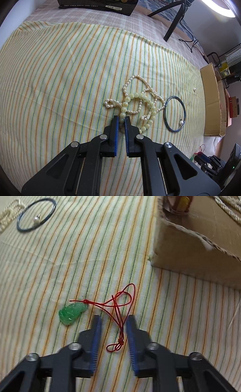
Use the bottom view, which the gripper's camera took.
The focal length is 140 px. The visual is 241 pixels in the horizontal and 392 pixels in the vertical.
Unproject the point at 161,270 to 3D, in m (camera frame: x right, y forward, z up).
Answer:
(0.040, 0.134, 0.022)

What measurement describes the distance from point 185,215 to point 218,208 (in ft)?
0.25

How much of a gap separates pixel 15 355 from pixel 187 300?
193mm

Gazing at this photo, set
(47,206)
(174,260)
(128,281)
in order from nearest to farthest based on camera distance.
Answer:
(174,260) → (128,281) → (47,206)

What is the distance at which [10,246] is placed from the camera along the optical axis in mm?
151

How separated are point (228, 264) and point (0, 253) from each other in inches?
10.53

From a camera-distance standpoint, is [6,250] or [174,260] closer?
[174,260]

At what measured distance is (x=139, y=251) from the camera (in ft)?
0.46

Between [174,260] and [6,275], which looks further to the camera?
[6,275]

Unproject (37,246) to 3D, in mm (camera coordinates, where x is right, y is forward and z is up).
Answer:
(-102, 147, 57)

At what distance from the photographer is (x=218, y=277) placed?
10.8 cm

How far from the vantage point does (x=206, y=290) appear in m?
0.13

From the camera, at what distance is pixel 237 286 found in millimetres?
110

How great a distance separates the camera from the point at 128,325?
4.29 inches

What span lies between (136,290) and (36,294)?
0.10 m

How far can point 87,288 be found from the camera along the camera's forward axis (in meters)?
0.13

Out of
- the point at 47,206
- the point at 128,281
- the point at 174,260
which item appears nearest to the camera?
the point at 174,260

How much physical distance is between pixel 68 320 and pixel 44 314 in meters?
0.03

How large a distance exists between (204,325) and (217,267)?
0.06 meters

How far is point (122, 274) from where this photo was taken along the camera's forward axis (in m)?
0.13

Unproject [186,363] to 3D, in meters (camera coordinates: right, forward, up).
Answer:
(0.038, 0.070, -0.041)

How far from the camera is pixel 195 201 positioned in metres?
0.15

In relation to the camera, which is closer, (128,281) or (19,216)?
(128,281)
